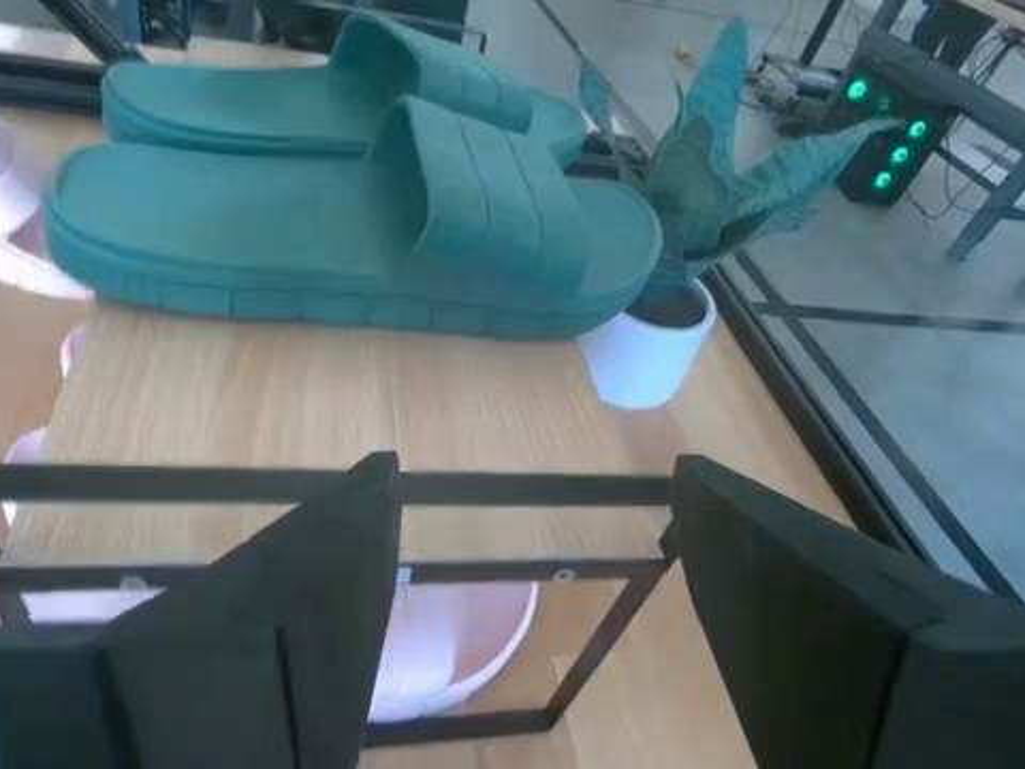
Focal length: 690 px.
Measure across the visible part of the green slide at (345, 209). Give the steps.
Actual size ≈ 24.5 cm
Edge pixels: (51, 189), (658, 231)
Size in pixels = √((658 - 51)² + (231 - 189)²) = 608 px
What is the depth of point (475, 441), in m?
0.25
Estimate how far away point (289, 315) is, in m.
0.27
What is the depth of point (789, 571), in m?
0.07
